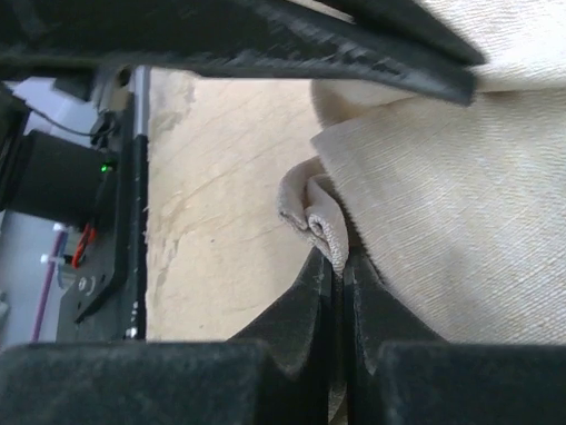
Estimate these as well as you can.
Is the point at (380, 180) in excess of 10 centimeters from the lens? yes
